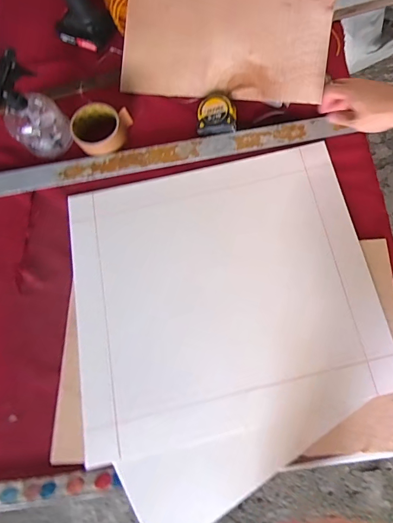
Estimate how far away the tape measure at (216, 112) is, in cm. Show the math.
Endpoints: (216, 94), (216, 135)
Physical span ~ 7.2 cm
Span in pixels = 135 - 94 = 41 px
Focal length ~ 380 px
Depth = focal length * physical span / span in pixels = 380 * 7.2 / 41 = 66.7 cm
